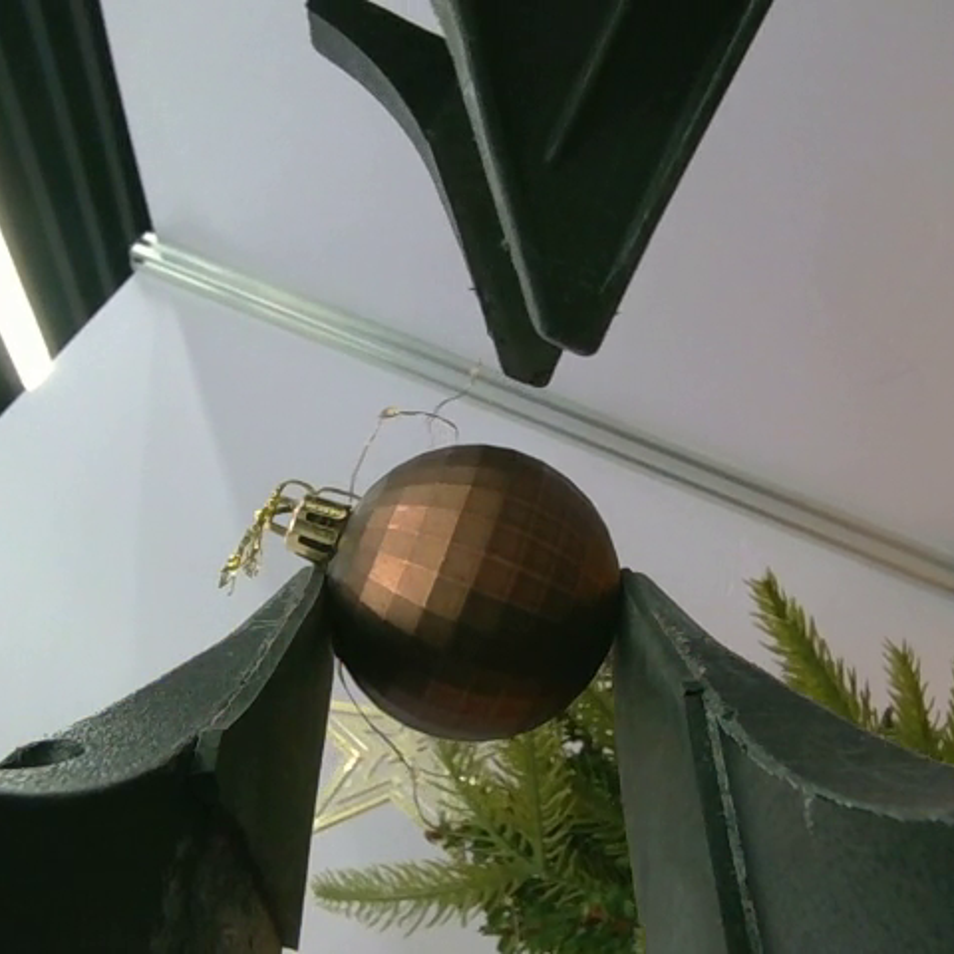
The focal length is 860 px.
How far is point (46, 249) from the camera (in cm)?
242.8
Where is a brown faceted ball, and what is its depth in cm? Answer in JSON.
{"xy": [474, 565], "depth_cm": 12.2}
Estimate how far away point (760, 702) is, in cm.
9.0
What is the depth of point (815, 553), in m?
0.853
